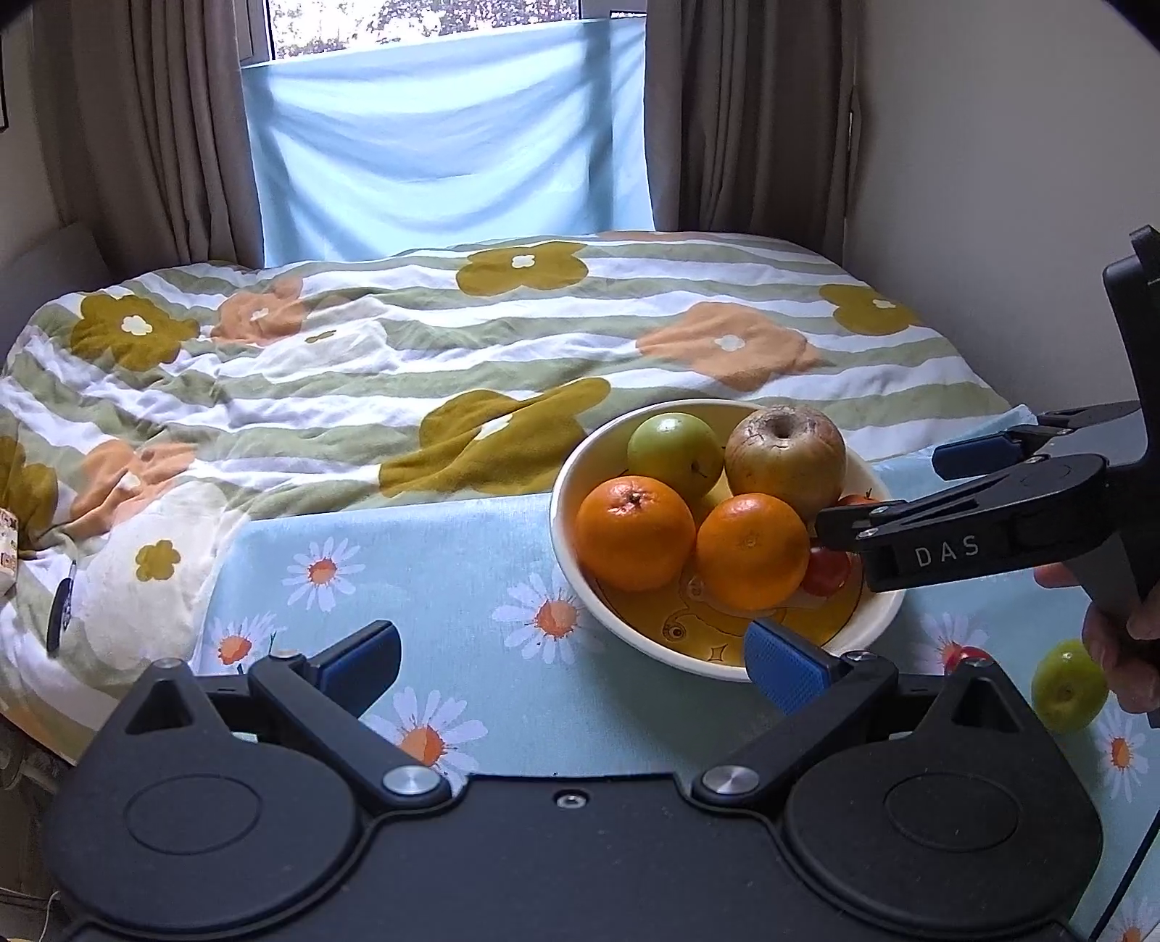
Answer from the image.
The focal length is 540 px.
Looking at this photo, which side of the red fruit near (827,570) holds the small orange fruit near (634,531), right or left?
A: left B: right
A
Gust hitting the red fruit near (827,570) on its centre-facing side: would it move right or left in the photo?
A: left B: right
B
